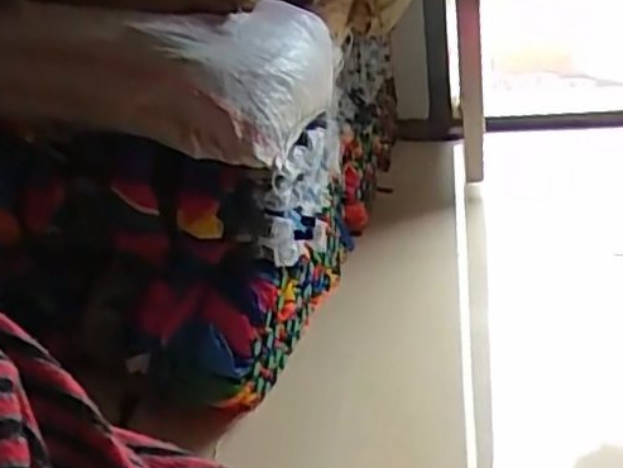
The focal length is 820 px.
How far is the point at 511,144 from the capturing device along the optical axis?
230.5 cm

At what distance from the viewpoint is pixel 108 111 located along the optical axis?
117.7cm

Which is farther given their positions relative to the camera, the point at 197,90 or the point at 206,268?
the point at 206,268

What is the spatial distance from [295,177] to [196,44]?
10.21 inches

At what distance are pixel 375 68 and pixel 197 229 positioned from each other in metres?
0.832

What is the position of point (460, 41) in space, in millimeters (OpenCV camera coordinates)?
(352, -454, 1919)

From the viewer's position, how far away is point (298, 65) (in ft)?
4.026

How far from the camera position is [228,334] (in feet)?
4.083

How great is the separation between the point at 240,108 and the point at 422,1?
95.9 centimetres

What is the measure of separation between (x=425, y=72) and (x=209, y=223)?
3.286 feet

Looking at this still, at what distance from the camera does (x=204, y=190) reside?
4.178 feet

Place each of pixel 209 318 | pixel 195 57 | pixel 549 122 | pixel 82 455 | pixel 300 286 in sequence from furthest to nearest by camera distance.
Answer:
pixel 549 122
pixel 300 286
pixel 209 318
pixel 195 57
pixel 82 455

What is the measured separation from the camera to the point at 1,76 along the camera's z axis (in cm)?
120.9

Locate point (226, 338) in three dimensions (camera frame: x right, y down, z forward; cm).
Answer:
(-12.9, 15.9, 124.7)

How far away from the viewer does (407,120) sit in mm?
2237

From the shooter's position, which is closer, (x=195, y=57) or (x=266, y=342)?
(x=195, y=57)

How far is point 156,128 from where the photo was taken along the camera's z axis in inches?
46.19

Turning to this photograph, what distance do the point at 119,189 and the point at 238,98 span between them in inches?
11.56

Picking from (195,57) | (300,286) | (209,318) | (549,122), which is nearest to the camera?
(195,57)

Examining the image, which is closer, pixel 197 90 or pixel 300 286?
pixel 197 90

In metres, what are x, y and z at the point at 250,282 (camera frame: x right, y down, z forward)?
(-0.095, 0.076, 1.274)

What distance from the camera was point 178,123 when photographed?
115.3 cm

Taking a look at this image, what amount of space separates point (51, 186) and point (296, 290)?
443 mm
